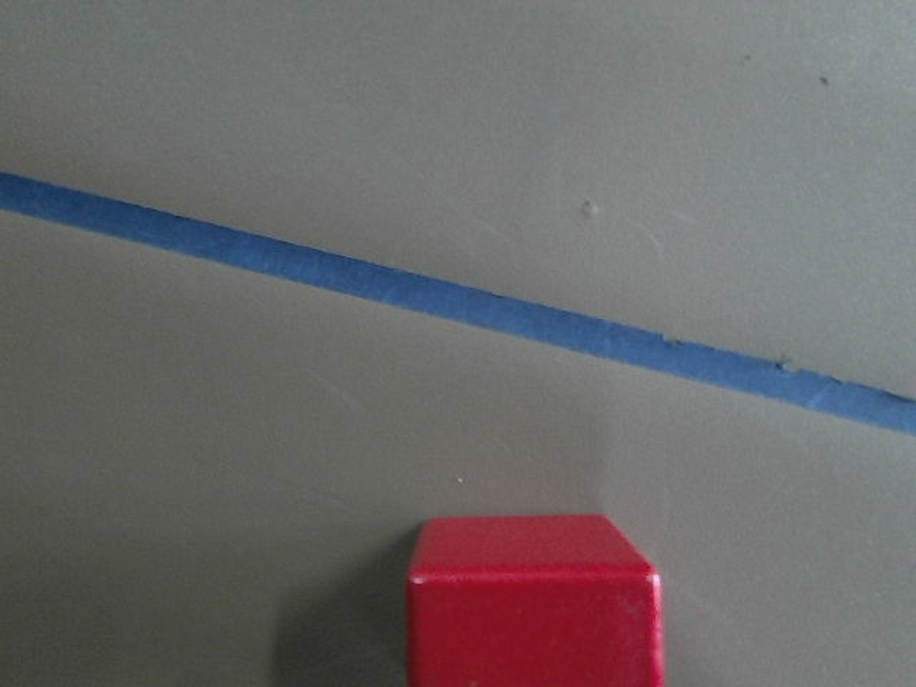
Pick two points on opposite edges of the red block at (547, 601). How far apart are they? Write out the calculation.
Physical size: about 4.9 cm
Endpoints: (407, 601), (661, 601)
Apparent size = 661 - 407 = 254 px
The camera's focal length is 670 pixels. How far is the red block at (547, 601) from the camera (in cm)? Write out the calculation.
Depth = focal length * physical size / apparent size = 670 * 4.9 / 254 = 12.9 cm
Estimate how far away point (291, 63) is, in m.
0.179
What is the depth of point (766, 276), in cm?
17.7
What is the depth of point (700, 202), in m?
0.177
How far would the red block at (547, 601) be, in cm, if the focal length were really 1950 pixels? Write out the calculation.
Depth = focal length * physical size / apparent size = 1950 * 4.9 / 254 = 37.6 cm
